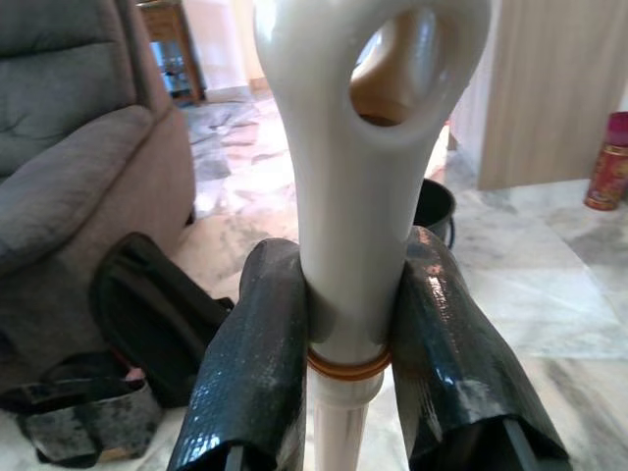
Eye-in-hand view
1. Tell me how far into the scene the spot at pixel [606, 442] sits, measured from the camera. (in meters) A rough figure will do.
0.77 meters
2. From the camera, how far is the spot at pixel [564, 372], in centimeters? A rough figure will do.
89 centimeters
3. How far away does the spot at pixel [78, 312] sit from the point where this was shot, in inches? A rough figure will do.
33 inches
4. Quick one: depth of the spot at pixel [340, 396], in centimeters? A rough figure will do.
10 centimeters
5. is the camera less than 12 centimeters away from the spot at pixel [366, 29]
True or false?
true
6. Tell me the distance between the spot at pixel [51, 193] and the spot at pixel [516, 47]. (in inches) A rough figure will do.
52 inches
